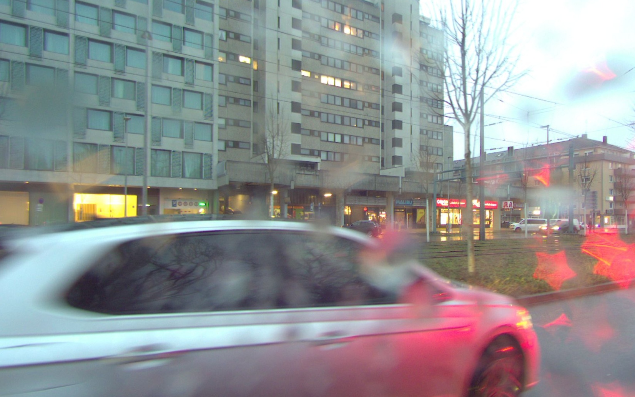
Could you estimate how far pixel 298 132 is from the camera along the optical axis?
51.8m

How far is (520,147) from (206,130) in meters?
27.5

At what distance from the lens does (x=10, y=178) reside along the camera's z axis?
29912 millimetres

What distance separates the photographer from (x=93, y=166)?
32.5 metres

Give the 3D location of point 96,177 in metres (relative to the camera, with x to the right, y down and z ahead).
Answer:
(-18.42, -1.69, 32.31)

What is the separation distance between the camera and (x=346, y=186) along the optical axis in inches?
1697

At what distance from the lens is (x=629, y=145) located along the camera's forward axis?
13229 mm

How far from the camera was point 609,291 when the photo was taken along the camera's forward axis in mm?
7162

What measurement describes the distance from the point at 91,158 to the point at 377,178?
28.9 m

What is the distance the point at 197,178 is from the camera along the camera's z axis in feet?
118

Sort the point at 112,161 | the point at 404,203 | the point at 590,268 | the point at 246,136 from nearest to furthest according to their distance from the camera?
the point at 590,268 → the point at 112,161 → the point at 246,136 → the point at 404,203

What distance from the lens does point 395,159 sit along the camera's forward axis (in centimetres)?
6033

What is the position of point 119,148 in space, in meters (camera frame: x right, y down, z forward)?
(-17.19, -4.18, 33.70)

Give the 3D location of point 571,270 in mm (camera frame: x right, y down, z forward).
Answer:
(6044, 1647, 8784)

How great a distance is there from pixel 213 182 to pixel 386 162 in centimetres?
3290

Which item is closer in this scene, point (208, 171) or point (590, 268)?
point (590, 268)

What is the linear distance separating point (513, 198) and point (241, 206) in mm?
42908

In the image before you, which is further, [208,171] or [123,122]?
[208,171]

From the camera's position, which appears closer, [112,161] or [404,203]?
[112,161]

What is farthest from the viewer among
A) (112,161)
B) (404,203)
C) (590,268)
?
(404,203)

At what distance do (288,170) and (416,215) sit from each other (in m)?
19.0

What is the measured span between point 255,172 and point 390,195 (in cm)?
1943

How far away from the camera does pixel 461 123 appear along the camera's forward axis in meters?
8.03
